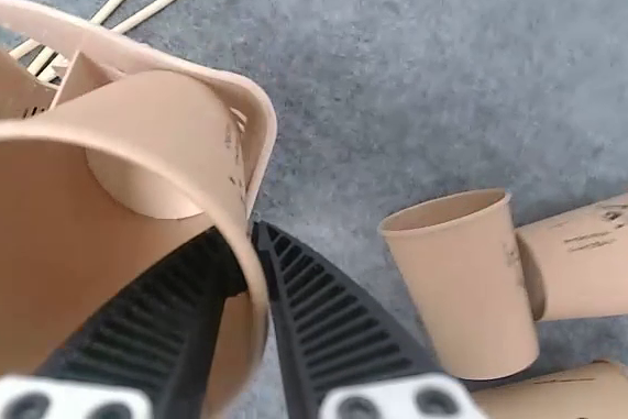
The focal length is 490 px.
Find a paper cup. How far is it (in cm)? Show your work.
Pixel: (450, 243)
Edge pixels: (441, 198), (475, 378)
Span in pixels = sqrt((475 - 441)**2 + (378 - 198)**2) = 183 px
Actual span ~ 10.2 cm
Depth = focal length * actual span / span in pixels = 490 * 10.2 / 183 = 27.3 cm
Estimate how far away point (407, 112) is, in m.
0.333
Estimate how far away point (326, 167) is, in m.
0.320
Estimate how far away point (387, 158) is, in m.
0.325
